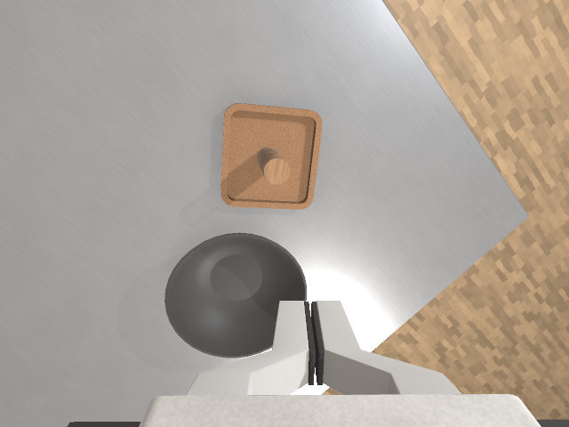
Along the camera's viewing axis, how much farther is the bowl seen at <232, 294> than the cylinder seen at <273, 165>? 13.3 cm
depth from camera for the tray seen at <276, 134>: 46.3 cm
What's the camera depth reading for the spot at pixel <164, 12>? 40.4 cm
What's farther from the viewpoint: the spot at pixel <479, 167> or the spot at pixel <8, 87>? the spot at pixel <479, 167>
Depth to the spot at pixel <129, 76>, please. 41.8 cm
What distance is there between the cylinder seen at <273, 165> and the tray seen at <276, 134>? 8.7 cm
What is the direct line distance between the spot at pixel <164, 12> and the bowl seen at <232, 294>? 36.3 cm
